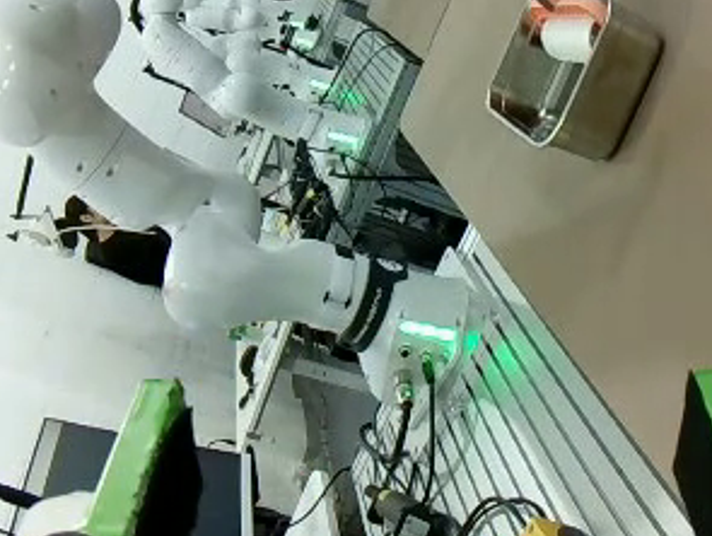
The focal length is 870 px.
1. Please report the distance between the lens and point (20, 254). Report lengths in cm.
Close to 439.5 centimeters.
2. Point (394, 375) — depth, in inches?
Its depth is about 45.1 inches.
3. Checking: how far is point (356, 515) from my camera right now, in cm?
Estimated at 128.3 centimeters.
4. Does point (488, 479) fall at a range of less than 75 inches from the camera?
Yes
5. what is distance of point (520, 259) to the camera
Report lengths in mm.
It's roughly 729 millimeters from the lens.
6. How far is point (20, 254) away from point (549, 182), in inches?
approx 163.4 inches
